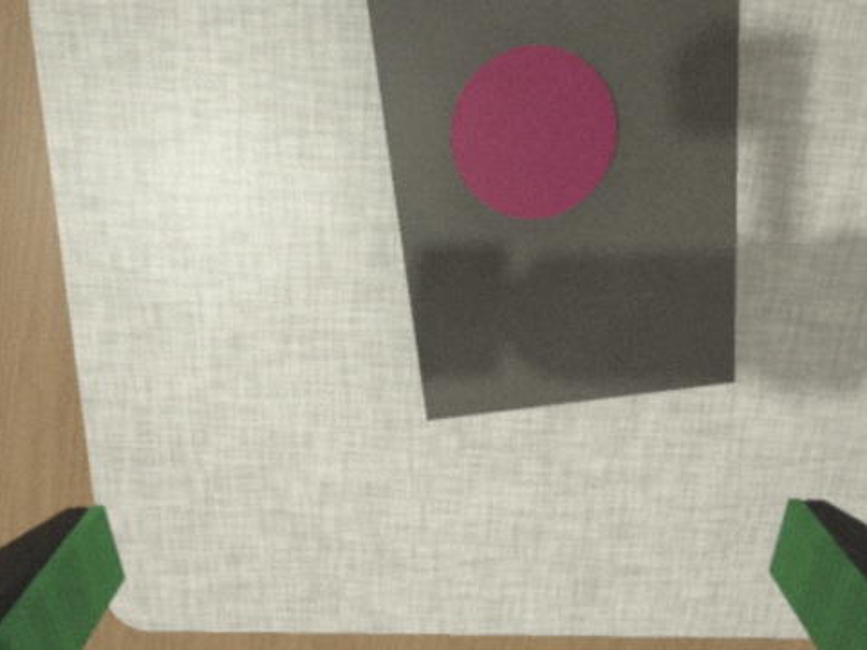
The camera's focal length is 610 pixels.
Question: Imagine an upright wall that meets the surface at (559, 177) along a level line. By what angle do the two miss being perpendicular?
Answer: 0°

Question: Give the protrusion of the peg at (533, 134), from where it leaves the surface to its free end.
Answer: 0.006 metres

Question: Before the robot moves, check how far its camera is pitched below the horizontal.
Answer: 74°

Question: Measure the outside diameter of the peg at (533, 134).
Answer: 0.052 metres

